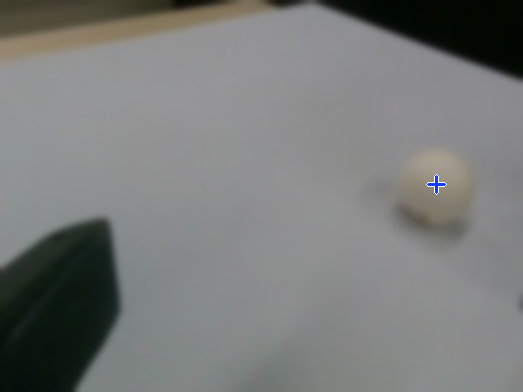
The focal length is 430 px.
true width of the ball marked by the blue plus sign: 3.8 cm
